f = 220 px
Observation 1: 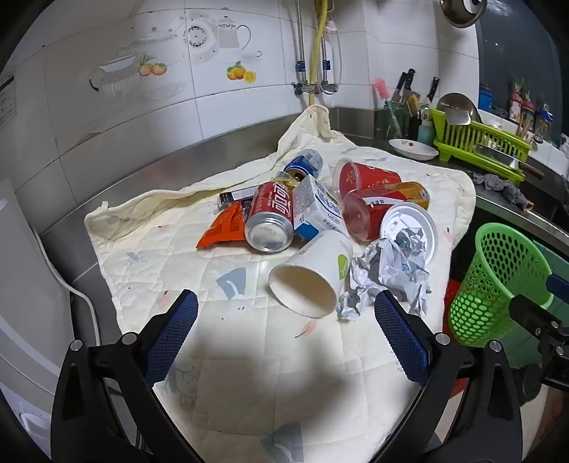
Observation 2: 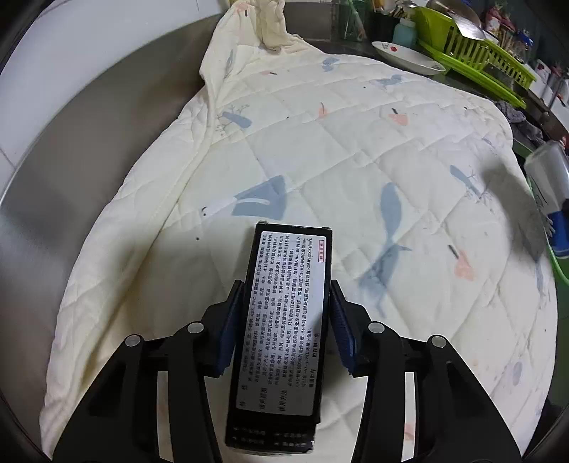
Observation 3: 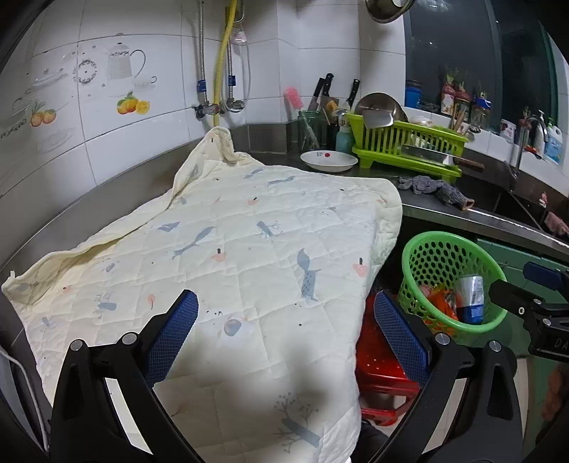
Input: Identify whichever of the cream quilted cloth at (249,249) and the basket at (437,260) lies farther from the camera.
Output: the basket
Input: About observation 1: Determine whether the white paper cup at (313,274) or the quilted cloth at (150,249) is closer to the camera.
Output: the white paper cup
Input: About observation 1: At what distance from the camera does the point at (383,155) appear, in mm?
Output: approx. 596 millimeters
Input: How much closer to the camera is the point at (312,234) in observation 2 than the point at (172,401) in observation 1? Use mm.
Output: 21 millimeters
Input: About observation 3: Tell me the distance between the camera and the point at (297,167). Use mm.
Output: approx. 684 millimeters
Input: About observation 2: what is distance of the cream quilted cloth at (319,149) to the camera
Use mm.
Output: approx. 181 millimeters
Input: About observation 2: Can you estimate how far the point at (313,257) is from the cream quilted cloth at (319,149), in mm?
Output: approx. 108 millimeters
